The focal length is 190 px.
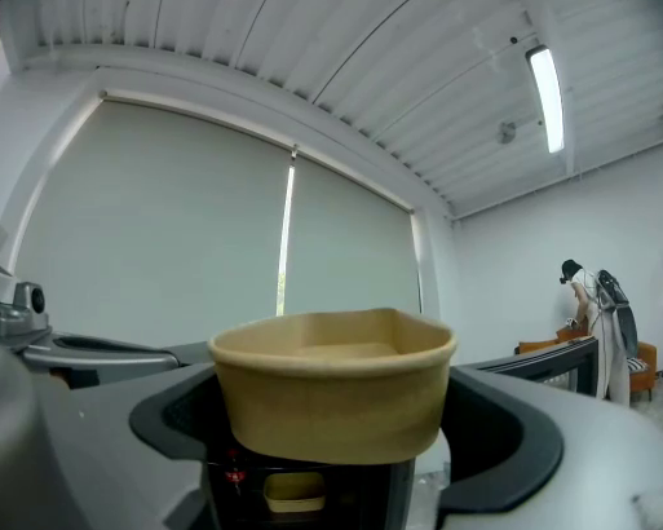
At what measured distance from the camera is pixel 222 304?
1066 mm

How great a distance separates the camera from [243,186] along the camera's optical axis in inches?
51.39

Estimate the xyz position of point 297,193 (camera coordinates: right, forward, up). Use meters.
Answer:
(-0.278, 1.573, 0.600)

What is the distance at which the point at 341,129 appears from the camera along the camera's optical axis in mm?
1673

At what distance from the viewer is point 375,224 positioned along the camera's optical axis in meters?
2.066

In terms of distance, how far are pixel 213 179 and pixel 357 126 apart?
144.8cm

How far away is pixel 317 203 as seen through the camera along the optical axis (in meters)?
1.662

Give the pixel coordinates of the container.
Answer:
[335,379]

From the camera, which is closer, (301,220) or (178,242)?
(178,242)

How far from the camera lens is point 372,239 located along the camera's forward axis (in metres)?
1.985

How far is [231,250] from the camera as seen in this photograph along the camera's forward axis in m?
1.169

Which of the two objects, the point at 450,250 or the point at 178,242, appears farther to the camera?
the point at 450,250

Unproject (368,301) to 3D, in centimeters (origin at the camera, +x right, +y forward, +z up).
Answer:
(34.6, 176.0, -33.8)

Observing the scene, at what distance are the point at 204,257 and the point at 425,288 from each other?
230.3 centimetres

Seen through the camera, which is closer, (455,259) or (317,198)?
(317,198)

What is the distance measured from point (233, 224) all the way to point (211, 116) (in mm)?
955

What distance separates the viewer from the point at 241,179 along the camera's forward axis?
1.305 meters

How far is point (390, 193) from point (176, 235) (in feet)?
7.253
